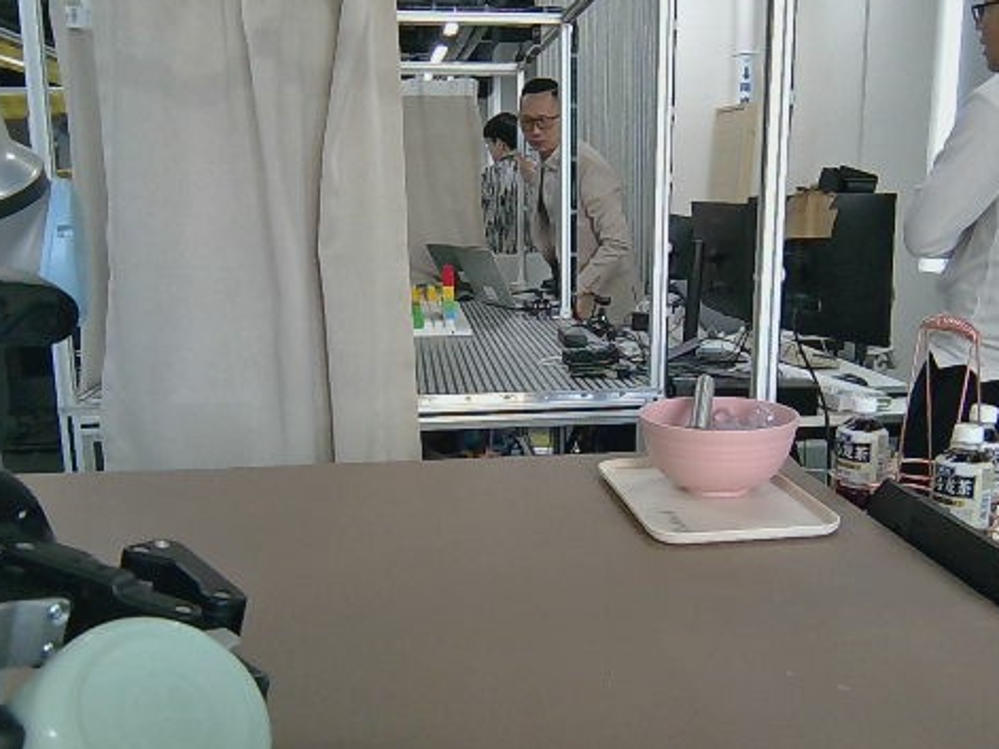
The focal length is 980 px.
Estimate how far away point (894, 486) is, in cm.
111.4
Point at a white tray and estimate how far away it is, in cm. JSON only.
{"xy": [775, 510], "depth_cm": 115.7}
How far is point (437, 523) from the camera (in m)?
1.13
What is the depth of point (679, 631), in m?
0.85
